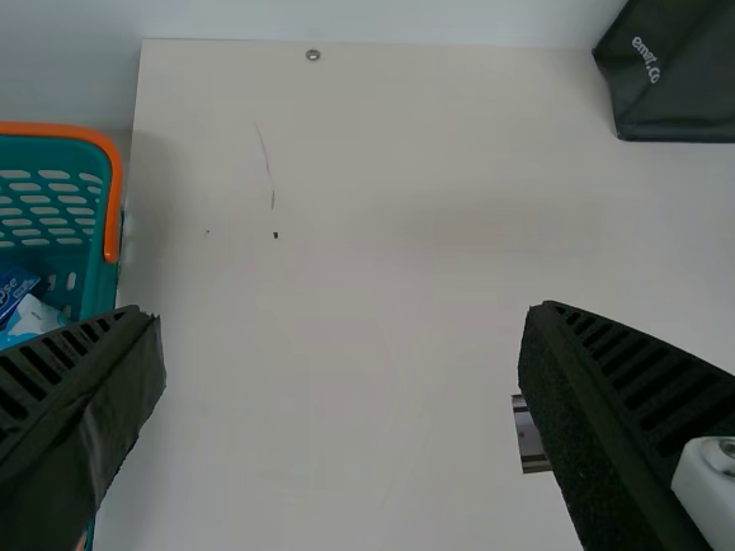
Estimate how far from the lens the point at 141,300 is. Use centimeters.
Answer:
40.2 cm.
Give me the range from the camera to the point at 169,423. Use centimeters.
Answer:
37.0 cm.
Depth of the point at 117,116 from the viewer? Use centimeters.
Answer:
58.5 cm.
For this image, determine the depth of the point at 541,399. Use centimeters.
Answer:
9.9 cm.
ok so the point at 593,465 and the point at 37,258, which one is further away from the camera in this shot
Answer:
The point at 37,258.
How far apart, point to point, are the point at 141,300 and the point at 593,465? Use centimeters.
Answer:
39.2 cm.
What's the z-distance of the point at 535,469 from the camera? Use centimeters.
Answer:
38.2 cm.
